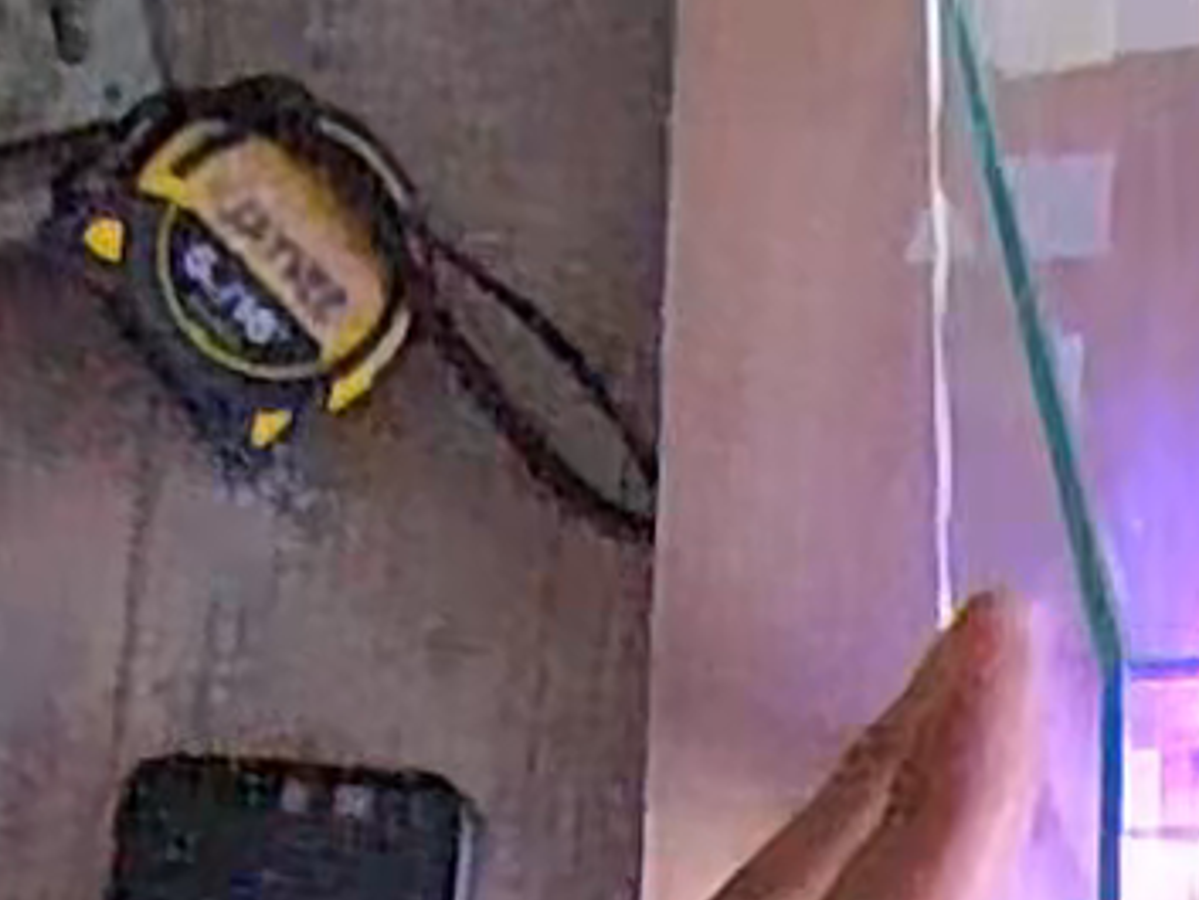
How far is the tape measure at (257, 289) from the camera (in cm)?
51.6
